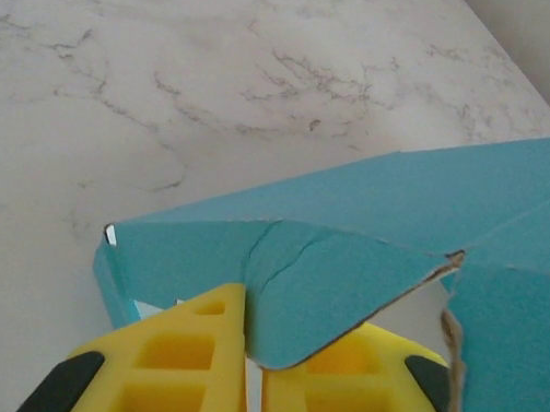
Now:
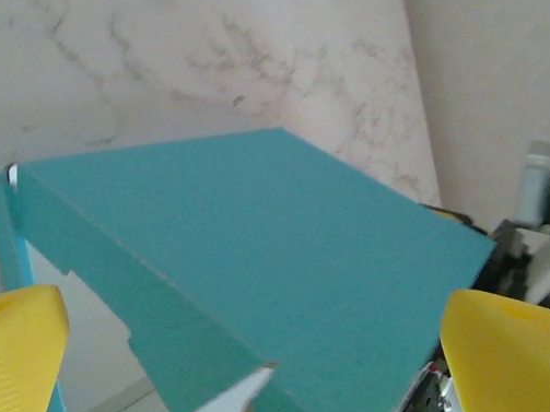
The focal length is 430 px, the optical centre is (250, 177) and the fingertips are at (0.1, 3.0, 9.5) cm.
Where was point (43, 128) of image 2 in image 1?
[101, 182]
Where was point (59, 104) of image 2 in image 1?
[115, 156]
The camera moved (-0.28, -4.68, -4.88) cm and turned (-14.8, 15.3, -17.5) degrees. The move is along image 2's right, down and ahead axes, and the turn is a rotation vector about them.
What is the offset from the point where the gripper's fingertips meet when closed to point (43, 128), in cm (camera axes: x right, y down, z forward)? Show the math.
In image 1: (101, 182)
Lens distortion: small
With the camera's turn undone = (101, 182) rotated by (14.8, -15.3, 17.5) degrees = (-29, -13)
Disparity in y = -13 - 128 = -141 px
Pixels from centre = -13 - 177 = -190 px
Depth = (focal length * move down - pixels from centre * move ahead) / disparity = (430 * (-4.68) - (-190) * (-4.88)) / (-141) = (-2012.4 - 927.2) / (-141) = -2939.6 / (-141) = 20.8 cm
Right of the camera = (x - centre x) * depth / focal length = (43 - 250) * 20.8 / 430 = -10.0 cm
Down from the camera = (y - centre y) * depth / focal length = (128 - 177) * 20.8 / 430 = -2.4 cm
Offset = (right, down, depth) - fingertips = (-10.0, -2.4, 20.8) - (0.1, 3.0, 9.5) = (-10.1, -5.4, 11.3) cm
Would closing now pinch that exact spot? no
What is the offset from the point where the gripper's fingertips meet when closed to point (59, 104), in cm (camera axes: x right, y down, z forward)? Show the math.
In image 1: (115, 156)
Lens distortion: small
With the camera's turn undone = (115, 156) rotated by (14.8, -15.3, 17.5) degrees = (-4, -38)
Disparity in y = -38 - 104 = -142 px
Pixels from centre = -38 - 177 = -215 px
Depth = (focal length * move down - pixels from centre * move ahead) / disparity = (430 * (-4.68) - (-215) * (-4.88)) / (-142) = (-2012.4 - 1049.2) / (-142) = -3061.6 / (-142) = 21.6 cm
Right of the camera = (x - centre x) * depth / focal length = (59 - 250) * 21.6 / 430 = -9.6 cm
Down from the camera = (y - centre y) * depth / focal length = (104 - 177) * 21.6 / 430 = -3.7 cm
Offset = (right, down, depth) - fingertips = (-9.6, -3.7, 21.6) - (0.1, 3.0, 9.5) = (-9.7, -6.7, 12.1) cm
Would closing now pinch that exact spot? no
